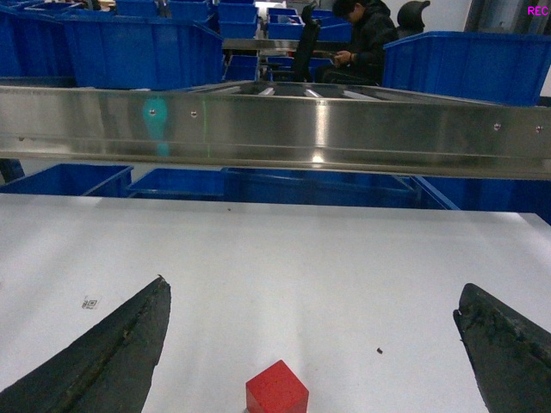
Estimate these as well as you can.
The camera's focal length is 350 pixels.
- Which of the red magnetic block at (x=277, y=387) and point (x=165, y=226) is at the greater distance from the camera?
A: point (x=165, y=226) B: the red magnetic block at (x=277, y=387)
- A
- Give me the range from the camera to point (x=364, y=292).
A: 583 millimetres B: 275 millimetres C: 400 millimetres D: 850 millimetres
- C
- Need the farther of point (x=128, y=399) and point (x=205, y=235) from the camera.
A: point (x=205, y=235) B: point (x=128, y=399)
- A
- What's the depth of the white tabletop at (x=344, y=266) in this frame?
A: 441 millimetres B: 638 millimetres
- A
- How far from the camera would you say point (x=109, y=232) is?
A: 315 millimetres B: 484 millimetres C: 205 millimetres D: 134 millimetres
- B
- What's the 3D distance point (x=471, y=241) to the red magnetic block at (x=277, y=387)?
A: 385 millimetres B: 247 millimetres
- A
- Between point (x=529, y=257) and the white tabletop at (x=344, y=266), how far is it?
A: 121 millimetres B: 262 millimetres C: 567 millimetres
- B
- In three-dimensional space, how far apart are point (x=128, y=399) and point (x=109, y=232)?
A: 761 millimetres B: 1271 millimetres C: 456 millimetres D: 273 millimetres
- C
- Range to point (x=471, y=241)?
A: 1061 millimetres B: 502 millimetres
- B
